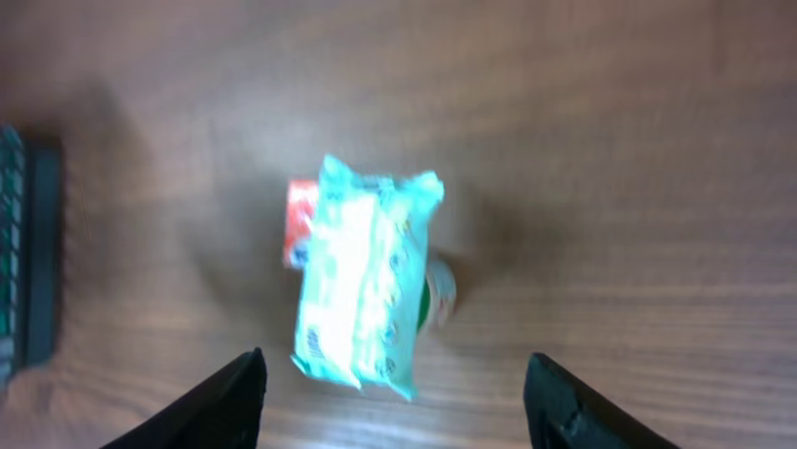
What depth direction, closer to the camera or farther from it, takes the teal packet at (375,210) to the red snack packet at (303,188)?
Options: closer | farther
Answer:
farther
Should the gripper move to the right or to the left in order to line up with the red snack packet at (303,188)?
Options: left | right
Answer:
left
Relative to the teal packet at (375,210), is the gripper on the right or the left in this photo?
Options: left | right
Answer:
right
